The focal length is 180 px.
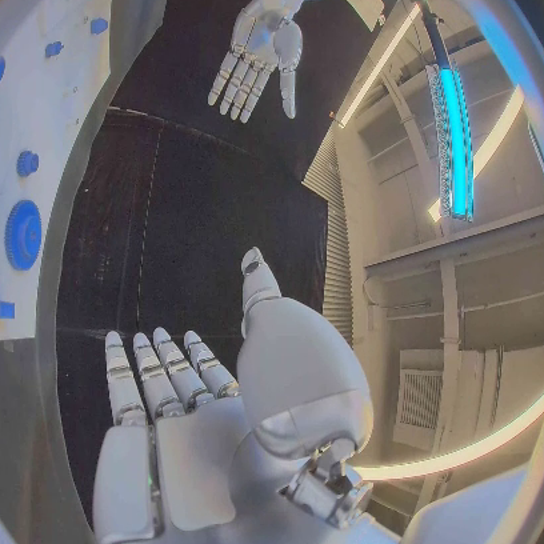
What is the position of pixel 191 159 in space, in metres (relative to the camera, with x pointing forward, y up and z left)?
(0.795, 0.472, 0.398)

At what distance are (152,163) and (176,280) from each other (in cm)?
49.4

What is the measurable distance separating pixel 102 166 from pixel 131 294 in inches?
19.68

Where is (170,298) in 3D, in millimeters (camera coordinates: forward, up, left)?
(644, -81, 410)

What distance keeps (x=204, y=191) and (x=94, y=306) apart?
64.3cm

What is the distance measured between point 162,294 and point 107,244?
300 mm

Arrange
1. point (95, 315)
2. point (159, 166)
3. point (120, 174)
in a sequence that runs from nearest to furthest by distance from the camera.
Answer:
1. point (95, 315)
2. point (120, 174)
3. point (159, 166)

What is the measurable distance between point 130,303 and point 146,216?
312mm

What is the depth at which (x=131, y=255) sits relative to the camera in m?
0.604

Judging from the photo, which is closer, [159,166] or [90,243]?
[90,243]

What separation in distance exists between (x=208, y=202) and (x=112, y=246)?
0.462m

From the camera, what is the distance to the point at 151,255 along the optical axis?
0.647 meters

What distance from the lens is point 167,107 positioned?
671 mm

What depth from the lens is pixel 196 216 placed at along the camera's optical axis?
75.6cm

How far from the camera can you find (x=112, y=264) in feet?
1.785

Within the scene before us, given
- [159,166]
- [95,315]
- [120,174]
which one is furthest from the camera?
[159,166]

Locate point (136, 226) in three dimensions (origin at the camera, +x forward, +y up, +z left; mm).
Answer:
(626, 172, 578)

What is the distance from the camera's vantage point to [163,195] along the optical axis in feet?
2.297

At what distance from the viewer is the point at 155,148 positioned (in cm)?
69.9

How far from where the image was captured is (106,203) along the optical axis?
53.3cm

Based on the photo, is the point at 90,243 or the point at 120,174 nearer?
the point at 90,243

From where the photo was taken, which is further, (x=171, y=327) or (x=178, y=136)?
(x=178, y=136)

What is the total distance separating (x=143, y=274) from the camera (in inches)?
24.44
